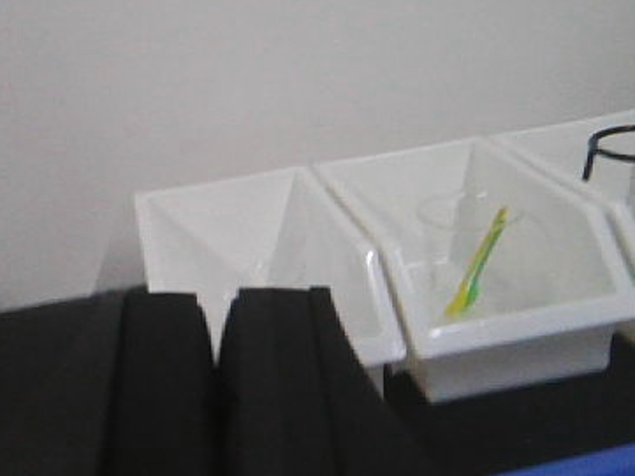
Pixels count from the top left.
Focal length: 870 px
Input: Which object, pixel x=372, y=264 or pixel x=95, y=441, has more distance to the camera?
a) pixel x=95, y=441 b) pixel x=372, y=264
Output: b) pixel x=372, y=264
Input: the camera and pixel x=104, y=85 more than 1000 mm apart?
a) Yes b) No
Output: b) No
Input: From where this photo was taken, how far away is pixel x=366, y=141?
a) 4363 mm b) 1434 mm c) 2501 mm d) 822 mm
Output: d) 822 mm
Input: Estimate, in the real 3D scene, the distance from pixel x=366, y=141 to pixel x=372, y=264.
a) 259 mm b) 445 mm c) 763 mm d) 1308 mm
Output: a) 259 mm
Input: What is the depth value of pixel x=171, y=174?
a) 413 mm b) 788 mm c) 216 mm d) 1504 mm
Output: b) 788 mm
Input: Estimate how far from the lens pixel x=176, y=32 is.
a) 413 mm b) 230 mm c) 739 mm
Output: c) 739 mm
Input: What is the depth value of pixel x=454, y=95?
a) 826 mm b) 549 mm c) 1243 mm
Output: a) 826 mm
